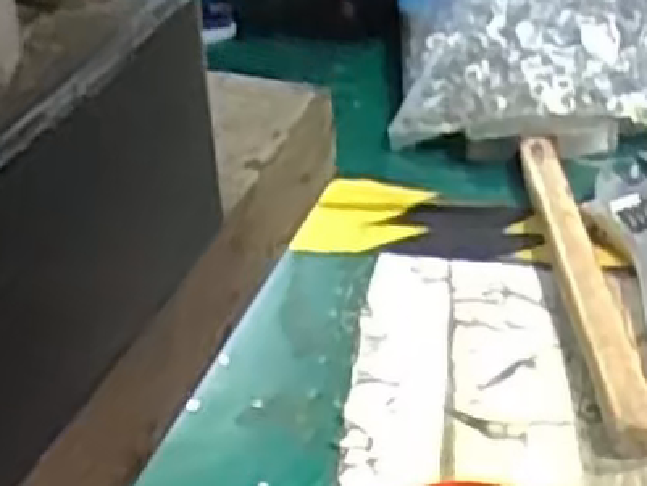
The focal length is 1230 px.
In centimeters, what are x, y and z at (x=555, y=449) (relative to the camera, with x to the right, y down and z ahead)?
(10.9, 9.7, 56.3)

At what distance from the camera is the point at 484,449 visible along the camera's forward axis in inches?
22.38

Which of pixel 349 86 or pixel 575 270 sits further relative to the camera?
pixel 349 86

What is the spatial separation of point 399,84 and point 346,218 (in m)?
0.186

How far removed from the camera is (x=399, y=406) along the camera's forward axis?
0.594 meters

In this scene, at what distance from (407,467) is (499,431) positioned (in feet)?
0.165

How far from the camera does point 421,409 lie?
23.23 inches

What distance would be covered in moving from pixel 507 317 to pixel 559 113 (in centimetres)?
19.0

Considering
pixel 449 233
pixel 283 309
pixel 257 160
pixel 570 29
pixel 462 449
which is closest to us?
pixel 257 160

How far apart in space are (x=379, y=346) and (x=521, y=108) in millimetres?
229

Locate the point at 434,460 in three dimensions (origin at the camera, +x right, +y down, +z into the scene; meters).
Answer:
(0.051, 0.101, 0.561)

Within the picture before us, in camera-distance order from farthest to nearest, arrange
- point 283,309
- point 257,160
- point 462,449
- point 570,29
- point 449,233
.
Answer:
point 570,29 > point 449,233 > point 283,309 > point 462,449 > point 257,160

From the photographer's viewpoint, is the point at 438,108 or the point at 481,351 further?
the point at 438,108

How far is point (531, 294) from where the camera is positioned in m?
0.666

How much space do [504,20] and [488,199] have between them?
0.155 metres

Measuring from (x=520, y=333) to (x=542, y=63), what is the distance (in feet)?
0.780

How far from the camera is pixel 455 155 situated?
785 mm

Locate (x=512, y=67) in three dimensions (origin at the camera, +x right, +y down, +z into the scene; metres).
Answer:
(0.124, -0.115, 0.808)

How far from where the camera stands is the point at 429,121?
790 mm

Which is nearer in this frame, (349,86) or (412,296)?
(412,296)

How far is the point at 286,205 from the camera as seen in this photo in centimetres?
15.6

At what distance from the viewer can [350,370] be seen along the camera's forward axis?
617mm

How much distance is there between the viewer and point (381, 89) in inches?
33.99
